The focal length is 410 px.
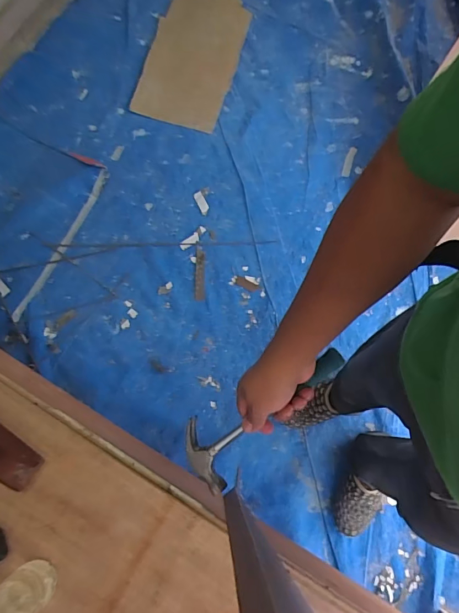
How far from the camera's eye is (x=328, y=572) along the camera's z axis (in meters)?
0.621

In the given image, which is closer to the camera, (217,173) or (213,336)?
(213,336)

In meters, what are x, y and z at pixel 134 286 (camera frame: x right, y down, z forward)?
(-0.295, -0.061, 1.279)

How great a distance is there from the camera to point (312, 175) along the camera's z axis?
134.5 centimetres

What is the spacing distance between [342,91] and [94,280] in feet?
3.395

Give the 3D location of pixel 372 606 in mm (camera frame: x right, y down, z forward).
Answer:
(207, 434, 597)

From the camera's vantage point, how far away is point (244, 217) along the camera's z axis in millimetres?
1318

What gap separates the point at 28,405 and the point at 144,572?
10.80 inches

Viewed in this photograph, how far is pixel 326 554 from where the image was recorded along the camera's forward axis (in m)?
1.086

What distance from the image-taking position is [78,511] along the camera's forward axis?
549 millimetres

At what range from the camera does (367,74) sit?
139.1 centimetres

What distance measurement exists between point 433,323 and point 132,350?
3.146 ft

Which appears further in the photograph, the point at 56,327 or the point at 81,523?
the point at 56,327

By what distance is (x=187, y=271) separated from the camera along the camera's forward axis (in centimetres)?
128.1

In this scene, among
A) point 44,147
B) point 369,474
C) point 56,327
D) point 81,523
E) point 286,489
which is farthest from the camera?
point 44,147

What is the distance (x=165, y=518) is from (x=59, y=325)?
2.801 feet

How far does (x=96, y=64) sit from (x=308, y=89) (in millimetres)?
744

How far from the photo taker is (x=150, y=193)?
1345 mm

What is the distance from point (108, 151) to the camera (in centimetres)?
139.0

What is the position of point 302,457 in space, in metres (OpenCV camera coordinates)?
(0.203, 0.420, 1.146)

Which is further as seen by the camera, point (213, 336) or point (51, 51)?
point (51, 51)

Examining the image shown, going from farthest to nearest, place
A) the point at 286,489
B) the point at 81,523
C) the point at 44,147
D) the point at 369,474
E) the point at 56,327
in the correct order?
the point at 44,147, the point at 56,327, the point at 286,489, the point at 369,474, the point at 81,523

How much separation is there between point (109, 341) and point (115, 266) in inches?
9.36
